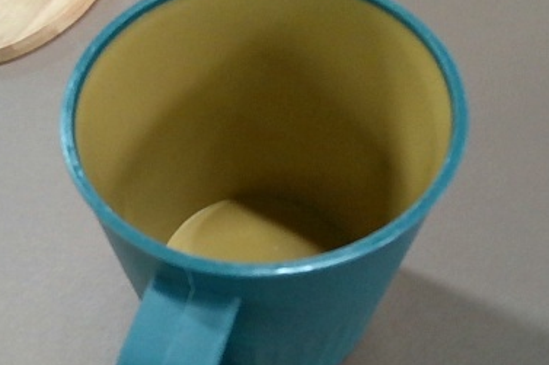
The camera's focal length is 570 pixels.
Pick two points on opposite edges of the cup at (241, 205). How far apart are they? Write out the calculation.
Real size ≈ 6.9 cm
Edge pixels: (104, 230), (456, 166)
Size in pixels = √((456 - 104)² + (230 - 166)²) = 358 px
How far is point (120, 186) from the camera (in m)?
0.158
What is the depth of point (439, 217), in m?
0.208
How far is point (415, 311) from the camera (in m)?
0.188
